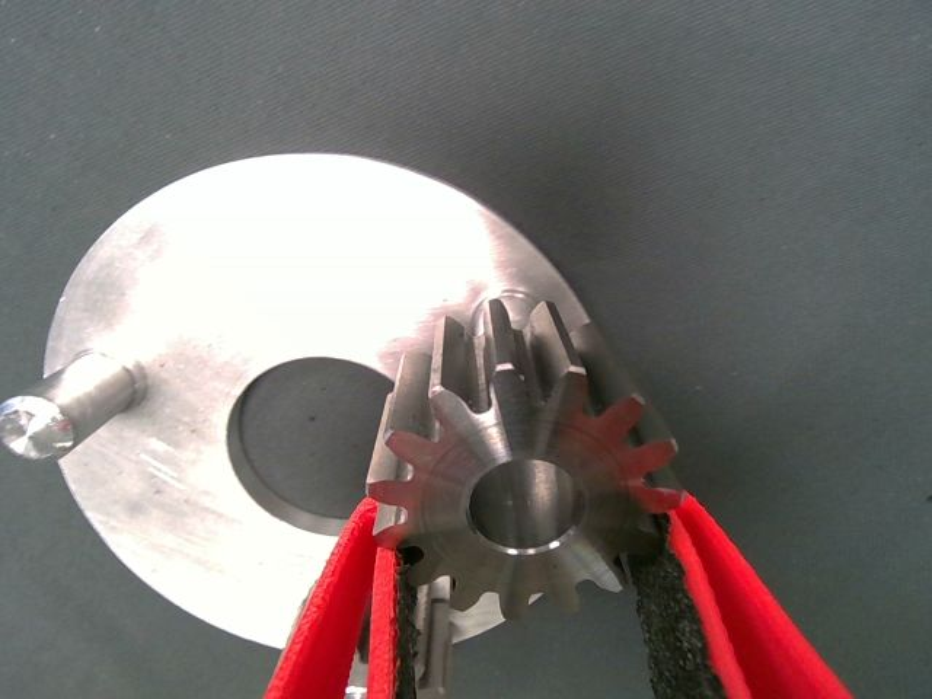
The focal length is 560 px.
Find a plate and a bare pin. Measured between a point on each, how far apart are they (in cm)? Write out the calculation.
Plate: at (219, 278), depth: about 12.2 cm
Bare pin: at (73, 409), depth: about 10.9 cm
Difference in the image plane: about 3.6 cm
Depth difference = 12.2 - 10.9 = 1.3 cm
Total distance = sqrt(difference in the image plane^2 + depth difference^2) = sqrt(3.6^2 + 1.3^2) = 3.8 cm
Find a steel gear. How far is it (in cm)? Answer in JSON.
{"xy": [503, 423], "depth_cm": 7.0}
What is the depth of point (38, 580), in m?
0.17
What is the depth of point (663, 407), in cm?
14.0
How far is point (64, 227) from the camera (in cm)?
12.5
